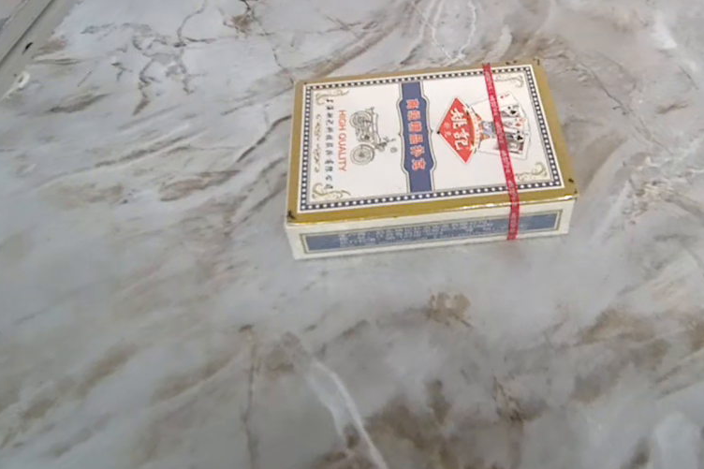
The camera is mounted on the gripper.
Query: need width of the playing-card box near [422, 157]
Roughly is fine.
Result: 0.06 m
Query: How long is the playing-card box near [422, 157], as best you can tell? Roughly is fine.
Result: 0.09 m
Query: Find the distance between the playing-card box near [422, 157] and the camera. Roughly is fine.
Result: 0.20 m
